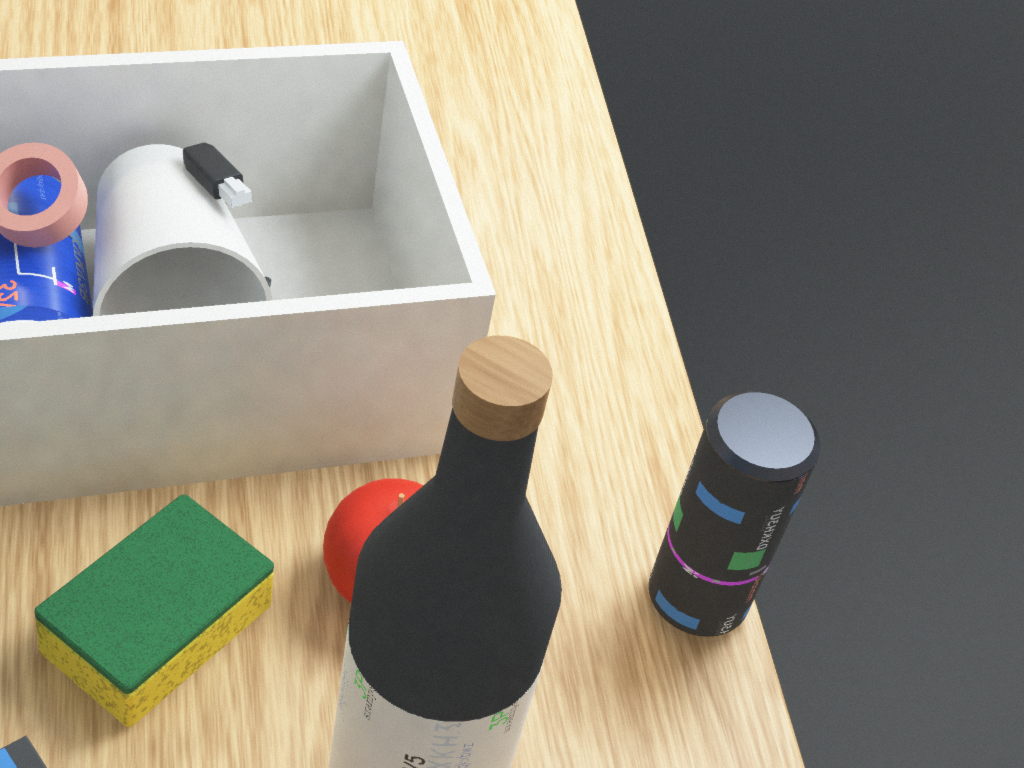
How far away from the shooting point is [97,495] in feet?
2.728

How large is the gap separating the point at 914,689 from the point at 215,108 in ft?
4.141

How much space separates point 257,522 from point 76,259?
0.166 m

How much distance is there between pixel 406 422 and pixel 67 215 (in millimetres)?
199

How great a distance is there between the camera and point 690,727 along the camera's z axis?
79.3cm

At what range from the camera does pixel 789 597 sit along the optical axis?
194.6 cm

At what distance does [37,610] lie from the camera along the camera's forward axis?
0.741m

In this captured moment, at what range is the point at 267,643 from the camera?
31.06 inches

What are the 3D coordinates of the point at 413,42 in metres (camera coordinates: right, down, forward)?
(-0.067, -0.232, 1.120)

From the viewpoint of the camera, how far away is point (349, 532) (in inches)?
30.45

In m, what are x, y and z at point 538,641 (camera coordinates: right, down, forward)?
(0.009, 0.092, 0.590)

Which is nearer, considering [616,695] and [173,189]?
[616,695]

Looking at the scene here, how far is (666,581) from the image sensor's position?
814mm

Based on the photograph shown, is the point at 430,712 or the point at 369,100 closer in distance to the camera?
the point at 430,712

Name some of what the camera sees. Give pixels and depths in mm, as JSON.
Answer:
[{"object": "cup", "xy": [162, 219], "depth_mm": 829}, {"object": "sponge", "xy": [154, 608], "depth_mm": 751}]

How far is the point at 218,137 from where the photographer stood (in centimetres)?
92.6

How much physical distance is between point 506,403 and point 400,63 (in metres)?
0.443

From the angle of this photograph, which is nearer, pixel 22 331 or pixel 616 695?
pixel 22 331
